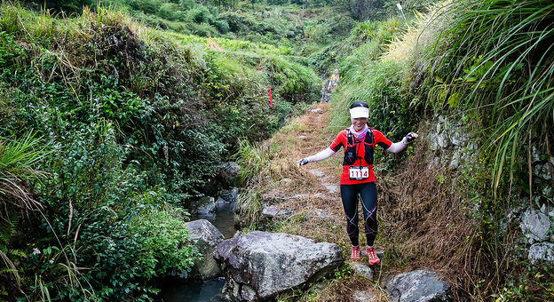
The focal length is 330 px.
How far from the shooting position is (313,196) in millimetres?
5341

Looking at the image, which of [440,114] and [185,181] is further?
[185,181]

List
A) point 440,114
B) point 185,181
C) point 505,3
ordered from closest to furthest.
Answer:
point 505,3 < point 440,114 < point 185,181

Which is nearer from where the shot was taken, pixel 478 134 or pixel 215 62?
pixel 478 134

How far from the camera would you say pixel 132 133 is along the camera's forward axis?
553 centimetres

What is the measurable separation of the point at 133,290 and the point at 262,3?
3966cm

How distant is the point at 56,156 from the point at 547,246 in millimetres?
4217

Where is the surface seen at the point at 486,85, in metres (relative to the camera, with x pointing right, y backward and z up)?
(1.66, -2.63, 0.52)

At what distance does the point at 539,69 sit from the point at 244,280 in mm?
3326

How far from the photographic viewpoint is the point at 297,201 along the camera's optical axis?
529cm

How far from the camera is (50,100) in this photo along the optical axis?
4.78 m

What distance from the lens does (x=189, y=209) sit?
23.1 feet

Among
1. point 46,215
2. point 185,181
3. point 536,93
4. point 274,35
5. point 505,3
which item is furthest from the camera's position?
point 274,35

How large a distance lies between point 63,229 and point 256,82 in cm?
774

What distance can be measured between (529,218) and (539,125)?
0.67 metres

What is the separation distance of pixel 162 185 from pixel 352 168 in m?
3.60

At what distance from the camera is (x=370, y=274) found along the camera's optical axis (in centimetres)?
351

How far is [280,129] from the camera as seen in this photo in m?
9.73

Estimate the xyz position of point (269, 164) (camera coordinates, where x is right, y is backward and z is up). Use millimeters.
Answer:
(-155, -6681, -280)

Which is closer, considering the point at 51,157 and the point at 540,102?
the point at 540,102

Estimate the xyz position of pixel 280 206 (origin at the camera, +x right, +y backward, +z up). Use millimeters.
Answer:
(63, -5284, -893)

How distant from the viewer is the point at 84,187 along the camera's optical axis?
11.1 feet

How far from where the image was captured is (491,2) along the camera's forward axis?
8.43 ft
